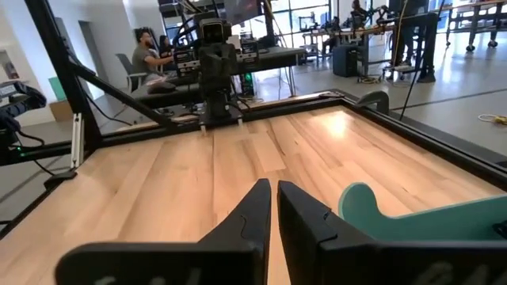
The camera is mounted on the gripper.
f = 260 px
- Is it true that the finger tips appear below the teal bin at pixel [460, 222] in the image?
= no
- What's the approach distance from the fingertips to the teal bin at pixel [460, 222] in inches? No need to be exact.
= 4
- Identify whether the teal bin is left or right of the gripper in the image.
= right
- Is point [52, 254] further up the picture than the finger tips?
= no
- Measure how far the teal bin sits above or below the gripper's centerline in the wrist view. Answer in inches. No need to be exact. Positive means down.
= 4
